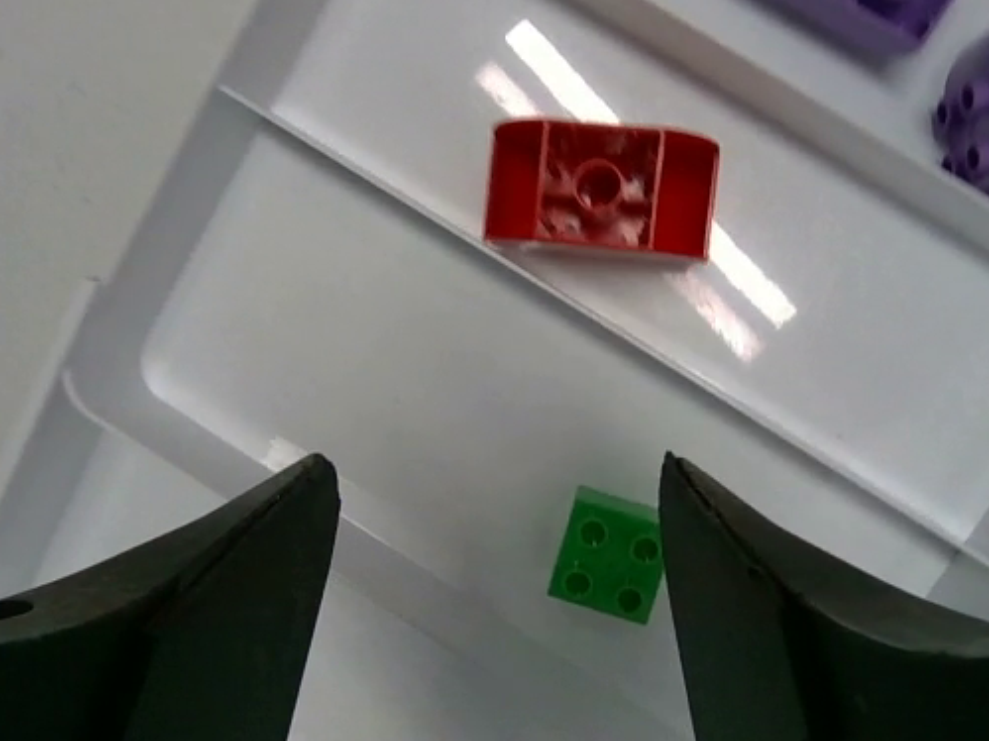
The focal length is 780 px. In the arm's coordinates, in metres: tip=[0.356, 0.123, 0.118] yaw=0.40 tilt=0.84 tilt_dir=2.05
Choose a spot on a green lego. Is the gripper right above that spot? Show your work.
Green lego: pixel (605, 573)
Spot straight below the gripper: (539, 422)
Gap right in the image: about 0.021 m
Gap up in the image: about -0.043 m
Image right, in the arm's axes = (cos(yaw), sin(yaw)) = (cos(0.40), sin(0.40)) = (0.921, 0.389)
Image up, in the arm's axes = (-sin(yaw), cos(yaw)) = (-0.389, 0.921)
Move = gap right * image right + gap up * image up = 0.021 * (0.921, 0.389) + (-0.043) * (-0.389, 0.921) = (0.036, -0.031) m
New position = tip + move = (0.356, 0.123) + (0.036, -0.031) = (0.392, 0.092) m
Length of the move = sqrt(0.036^2 + (-0.031)^2) = 0.048 m
Lined up (within 0.02 m)? 0.048 >= 0.02, so no
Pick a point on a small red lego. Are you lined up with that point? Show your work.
Small red lego: pixel (629, 189)
Spot straight below the gripper: (539, 422)
Gap right in the image: about 0.026 m
Gap up in the image: about 0.066 m
Image right, in the arm's axes = (cos(yaw), sin(yaw)) = (cos(0.40), sin(0.40)) = (0.921, 0.389)
Image up, in the arm's axes = (-sin(yaw), cos(yaw)) = (-0.389, 0.921)
Move = gap right * image right + gap up * image up = 0.026 * (0.921, 0.389) + 0.066 * (-0.389, 0.921) = (-0.002, 0.071) m
New position = tip + move = (0.356, 0.123) + (-0.002, 0.071) = (0.354, 0.194) m
Length of the move = sqrt((-0.002)^2 + 0.071^2) = 0.071 m
Lined up (within 0.02 m)? 0.071 >= 0.02, so no
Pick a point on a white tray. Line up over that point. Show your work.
White tray: pixel (910, 371)
Spot straight below the gripper: (539, 422)
Gap right in the image: about 0.114 m
Gap up in the image: about 0.018 m
Image right, in the arm's axes = (cos(yaw), sin(yaw)) = (cos(0.40), sin(0.40)) = (0.921, 0.389)
Image up, in the arm's axes = (-sin(yaw), cos(yaw)) = (-0.389, 0.921)
Move = gap right * image right + gap up * image up = 0.114 * (0.921, 0.389) + 0.018 * (-0.389, 0.921) = (0.098, 0.061) m
New position = tip + move = (0.356, 0.123) + (0.098, 0.061) = (0.454, 0.184) m
Length of the move = sqrt(0.098^2 + 0.061^2) = 0.115 m
Lined up already (within 0.02 m)? 0.115 >= 0.02, so no
